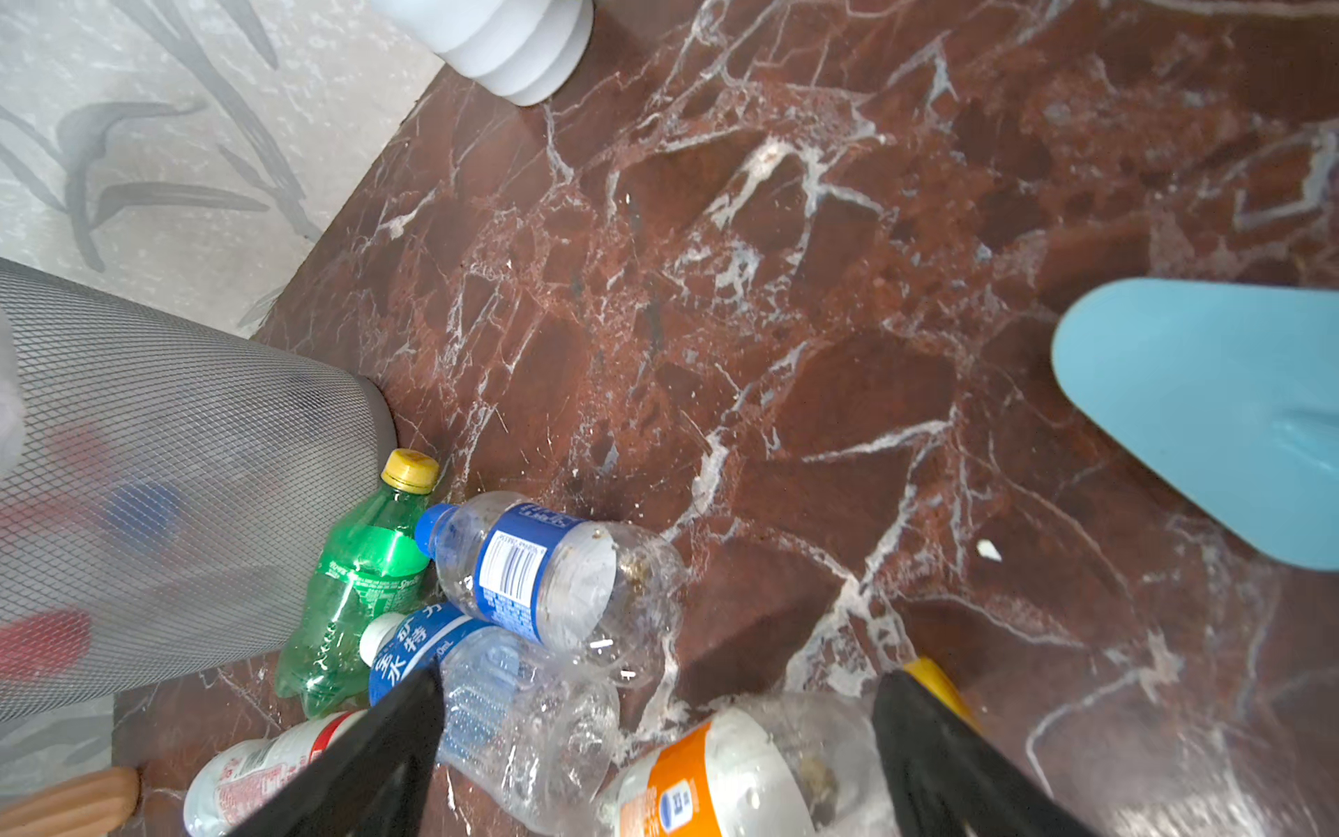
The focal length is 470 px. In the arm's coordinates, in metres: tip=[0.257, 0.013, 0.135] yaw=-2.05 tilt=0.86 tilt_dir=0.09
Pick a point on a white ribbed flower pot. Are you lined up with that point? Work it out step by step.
White ribbed flower pot: at (513, 44)
Going straight down, the gripper lands at: (807, 608)
Gap right in the picture ≈ -0.146 m
Gap up in the picture ≈ 0.313 m
Picture right, in the arm's axes = (cos(yaw), sin(yaw)) = (cos(-2.05), sin(-2.05)) = (-0.461, -0.887)
Picture up, in the arm's axes = (-sin(yaw), cos(yaw)) = (0.887, -0.461)
Move = gap right · picture right + gap up · picture up = -0.146 · (-0.461, -0.887) + 0.313 · (0.887, -0.461) = (0.345, -0.015) m
New position = tip + move = (0.257, 0.013) + (0.345, -0.015) = (0.602, -0.002) m
Distance to move = √(0.345² + (-0.015)²) = 0.345 m
Lined up (within 0.02 m)? 0.345 ≥ 0.02, so no
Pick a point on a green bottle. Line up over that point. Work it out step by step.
Green bottle: at (369, 573)
Going straight down, the gripper lands at: (807, 608)
Gap right in the picture ≈ -0.243 m
Gap up in the picture ≈ 0.009 m
Picture right, in the arm's axes = (cos(yaw), sin(yaw)) = (cos(-2.05), sin(-2.05)) = (-0.461, -0.887)
Picture up, in the arm's axes = (-sin(yaw), cos(yaw)) = (0.887, -0.461)
Move = gap right · picture right + gap up · picture up = -0.243 · (-0.461, -0.887) + 0.009 · (0.887, -0.461) = (0.120, 0.211) m
New position = tip + move = (0.257, 0.013) + (0.120, 0.211) = (0.377, 0.224) m
Distance to move = √(0.120² + 0.211²) = 0.243 m
Lined up before the move (within 0.02 m)? 0.243 ≥ 0.02, so no
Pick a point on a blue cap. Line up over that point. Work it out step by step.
Blue cap: at (439, 510)
Going straight down, the gripper lands at: (807, 608)
Gap right in the picture ≈ -0.191 m
Gap up in the picture ≈ 0.043 m
Picture right, in the arm's axes = (cos(yaw), sin(yaw)) = (cos(-2.05), sin(-2.05)) = (-0.461, -0.887)
Picture up, in the arm's axes = (-sin(yaw), cos(yaw)) = (0.887, -0.461)
Move = gap right · picture right + gap up · picture up = -0.191 · (-0.461, -0.887) + 0.043 · (0.887, -0.461) = (0.126, 0.150) m
New position = tip + move = (0.257, 0.013) + (0.126, 0.150) = (0.383, 0.163) m
Distance to move = √(0.126² + 0.150²) = 0.196 m
Lined up before the move (within 0.02 m)? 0.196 ≥ 0.02, so no
